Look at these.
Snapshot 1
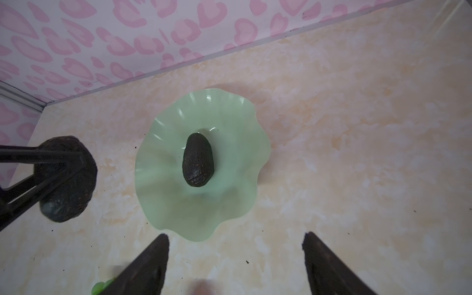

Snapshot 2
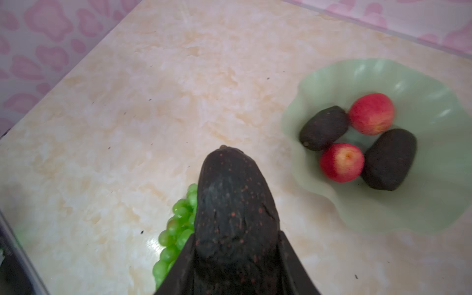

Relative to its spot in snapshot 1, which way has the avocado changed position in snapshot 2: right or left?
right

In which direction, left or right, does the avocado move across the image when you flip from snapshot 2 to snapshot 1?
left

